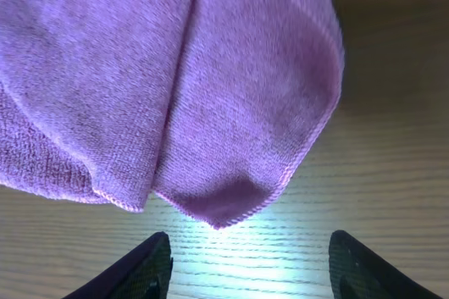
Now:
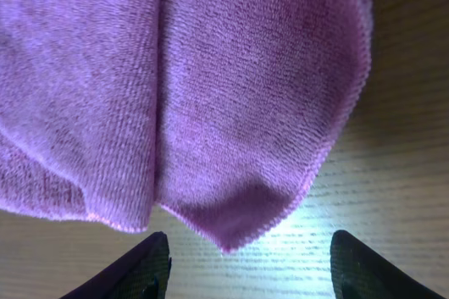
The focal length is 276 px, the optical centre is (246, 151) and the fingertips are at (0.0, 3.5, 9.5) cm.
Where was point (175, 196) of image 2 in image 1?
[170, 186]
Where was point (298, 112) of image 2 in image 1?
[284, 124]
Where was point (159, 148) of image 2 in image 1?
[163, 142]
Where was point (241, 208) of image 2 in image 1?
[227, 199]
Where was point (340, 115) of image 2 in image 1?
[315, 129]
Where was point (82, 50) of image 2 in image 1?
[114, 51]
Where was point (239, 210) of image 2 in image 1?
[226, 200]
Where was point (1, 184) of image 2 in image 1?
[4, 159]
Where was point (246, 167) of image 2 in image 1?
[236, 165]
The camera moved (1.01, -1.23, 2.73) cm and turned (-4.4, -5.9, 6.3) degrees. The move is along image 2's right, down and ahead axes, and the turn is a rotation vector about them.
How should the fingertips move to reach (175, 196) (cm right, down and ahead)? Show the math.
Same point in image 1: (170, 186)
Lens distortion: small
Without the rotation = (170, 186) rotated by (4.4, 5.9, -6.3) degrees = (203, 170)
Shift in x = 203 − 175 = 28 px
Pixels from centre = 203 − 246 = -43 px
Depth = (focal length × move right − pixels from centre × move ahead) ÷ shift = (276 × 1.01 − (-43) × 2.73) ÷ 28 = (278.76 − (-117.39)) ÷ 28 = 396.15 ÷ 28 = 14.1 cm
Right of the camera = (x − centre x) × depth ÷ focal length = (175 − 246) × 14.1 ÷ 276 = -3.6 cm
Down from the camera = (y − centre y) × depth ÷ focal length = (196 − 151) × 14.1 ÷ 276 = 2.3 cm
Offset = (right, down, depth) − fingertips = (-3.6, 2.3, 14.1) − (0.0, 3.5, 9.5) = (-3.6, -1.2, 4.6) cm
Would the fingertips close on that exact spot? no
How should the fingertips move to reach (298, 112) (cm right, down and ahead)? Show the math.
Same point in image 1: (284, 124)
Lens distortion: small
Without the rotation = (284, 124) rotated by (4.4, 5.9, -6.3) degrees = (310, 96)
Shift in y = 96 − 112 = -16 px
Pixels from centre = 96 − 151 = -55 px
Depth = (focal length × move down − pixels from centre × move ahead) ÷ shift = (276 × (-1.23) − (-55) × 2.73) ÷ (-16) = (-339.48 − (-150.15)) ÷ (-16) = -189.33 ÷ (-16) = 11.8 cm
Right of the camera = (x − centre x) × depth ÷ focal length = (298 − 246) × 11.8 ÷ 276 = 2.2 cm
Down from the camera = (y − centre y) × depth ÷ focal length = (112 − 151) × 11.8 ÷ 276 = -1.7 cm
Offset = (right, down, depth) − fingertips = (2.2, -1.7, 11.8) − (0.0, 3.5, 9.5) = (2.2, -5.2, 2.3) cm
Would the fingertips close on that exact spot? no
